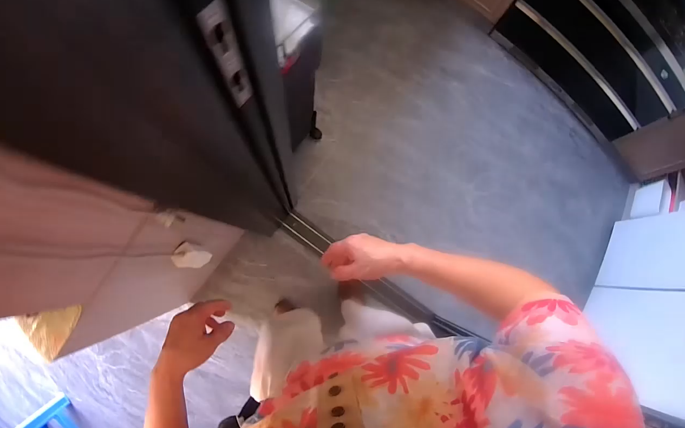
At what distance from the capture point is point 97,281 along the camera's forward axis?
0.39m

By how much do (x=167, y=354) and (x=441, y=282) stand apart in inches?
13.39

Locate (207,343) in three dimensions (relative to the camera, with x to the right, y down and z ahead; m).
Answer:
(-0.159, 0.163, 0.364)

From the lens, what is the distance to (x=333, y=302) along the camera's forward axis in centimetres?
122.7

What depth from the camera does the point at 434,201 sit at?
1267 millimetres

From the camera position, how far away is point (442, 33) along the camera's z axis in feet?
4.21

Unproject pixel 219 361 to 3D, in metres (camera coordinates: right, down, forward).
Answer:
(-0.441, 0.568, 1.109)

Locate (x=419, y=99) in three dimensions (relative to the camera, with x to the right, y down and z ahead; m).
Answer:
(0.327, -0.459, 1.285)

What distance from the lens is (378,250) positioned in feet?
1.42

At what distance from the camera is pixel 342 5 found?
1182mm

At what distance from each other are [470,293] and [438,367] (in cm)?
17.1

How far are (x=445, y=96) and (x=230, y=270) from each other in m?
1.10

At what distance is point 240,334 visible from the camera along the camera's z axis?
3.717 ft

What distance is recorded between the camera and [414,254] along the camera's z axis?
41.3cm

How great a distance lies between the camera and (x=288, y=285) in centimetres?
120.4

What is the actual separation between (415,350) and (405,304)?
1.02 m

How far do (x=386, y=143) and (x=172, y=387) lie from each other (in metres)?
1.14
